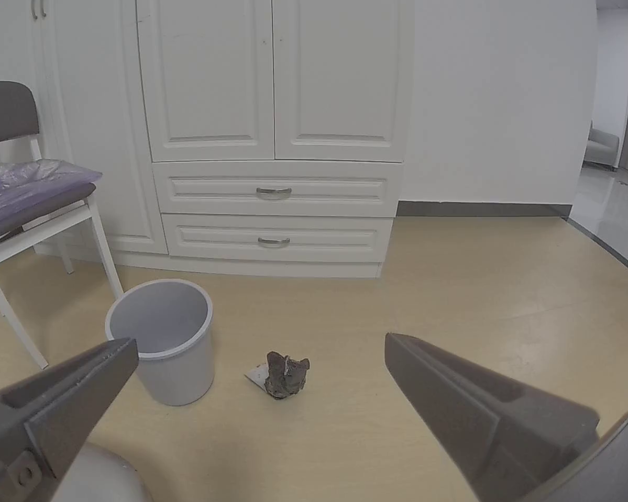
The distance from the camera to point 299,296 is 945 millimetres.
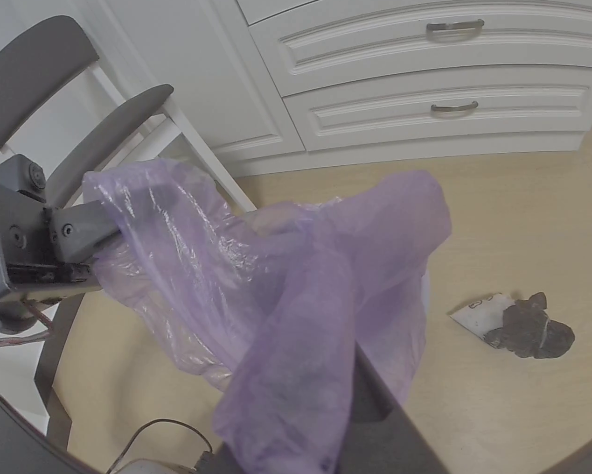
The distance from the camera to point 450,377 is 338 millimetres.
